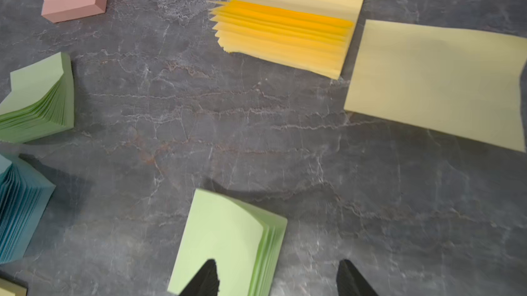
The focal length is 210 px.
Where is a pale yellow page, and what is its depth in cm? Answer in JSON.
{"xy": [438, 78], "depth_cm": 14.6}
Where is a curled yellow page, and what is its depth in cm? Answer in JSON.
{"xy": [288, 21], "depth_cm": 16.5}
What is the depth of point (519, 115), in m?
0.135
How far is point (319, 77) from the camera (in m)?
0.169
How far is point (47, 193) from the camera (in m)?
0.217
